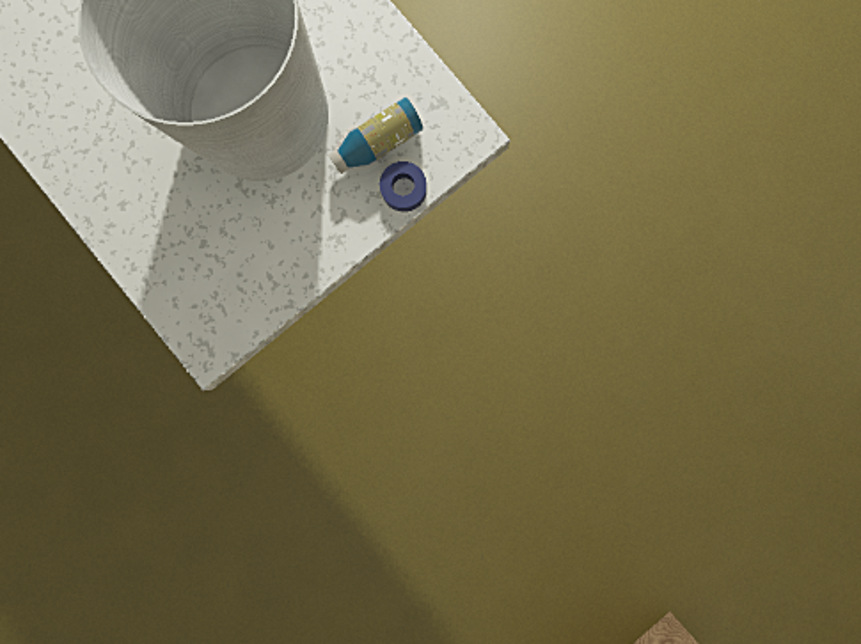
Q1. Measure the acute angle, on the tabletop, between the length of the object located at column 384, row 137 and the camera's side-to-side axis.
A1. 33 degrees.

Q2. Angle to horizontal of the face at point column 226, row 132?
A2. 86 degrees.

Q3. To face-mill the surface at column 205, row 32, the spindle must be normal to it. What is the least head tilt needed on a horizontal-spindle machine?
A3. 5 degrees.

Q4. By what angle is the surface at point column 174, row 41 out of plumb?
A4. 5 degrees.

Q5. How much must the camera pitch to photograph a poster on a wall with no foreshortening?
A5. 85 degrees.

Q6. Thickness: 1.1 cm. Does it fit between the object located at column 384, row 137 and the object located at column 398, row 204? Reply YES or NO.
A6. YES.

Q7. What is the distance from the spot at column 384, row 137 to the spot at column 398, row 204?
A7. 8.9 cm.

